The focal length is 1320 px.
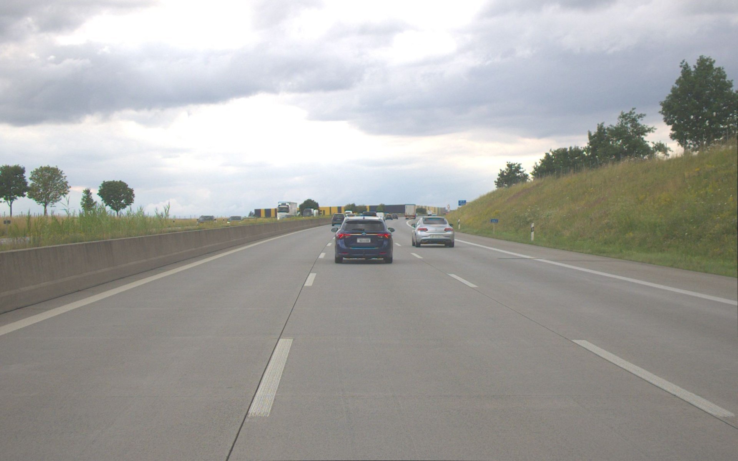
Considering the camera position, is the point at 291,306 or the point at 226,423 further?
the point at 291,306

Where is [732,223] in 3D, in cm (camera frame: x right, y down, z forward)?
(1335, -9, 4808)

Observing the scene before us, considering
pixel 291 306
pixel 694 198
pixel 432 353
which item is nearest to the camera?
pixel 432 353

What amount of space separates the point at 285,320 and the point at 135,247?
13891 mm

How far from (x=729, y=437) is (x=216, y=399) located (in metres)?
4.03

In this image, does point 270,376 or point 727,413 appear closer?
point 727,413

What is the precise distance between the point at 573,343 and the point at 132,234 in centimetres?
1957

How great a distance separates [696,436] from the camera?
29.6 feet

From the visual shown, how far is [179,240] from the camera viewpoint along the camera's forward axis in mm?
39933

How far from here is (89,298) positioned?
2285 centimetres

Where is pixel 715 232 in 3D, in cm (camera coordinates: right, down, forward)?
(1333, 24, 5028)

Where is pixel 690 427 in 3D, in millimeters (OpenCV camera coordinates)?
(2306, 1429, 9372)

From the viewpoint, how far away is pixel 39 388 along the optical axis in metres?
11.4

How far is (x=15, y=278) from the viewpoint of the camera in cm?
2036

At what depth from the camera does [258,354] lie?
14.0 metres

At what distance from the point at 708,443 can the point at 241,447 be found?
3.09 metres

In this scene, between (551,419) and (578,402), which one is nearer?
(551,419)

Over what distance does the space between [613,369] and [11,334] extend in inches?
300

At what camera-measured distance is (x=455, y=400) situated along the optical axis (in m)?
10.7

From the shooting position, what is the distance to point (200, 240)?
45.2m

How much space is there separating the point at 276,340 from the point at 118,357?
2436mm

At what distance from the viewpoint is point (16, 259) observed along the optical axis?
2059cm

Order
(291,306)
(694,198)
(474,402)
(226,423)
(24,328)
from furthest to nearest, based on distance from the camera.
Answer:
(694,198) → (291,306) → (24,328) → (474,402) → (226,423)
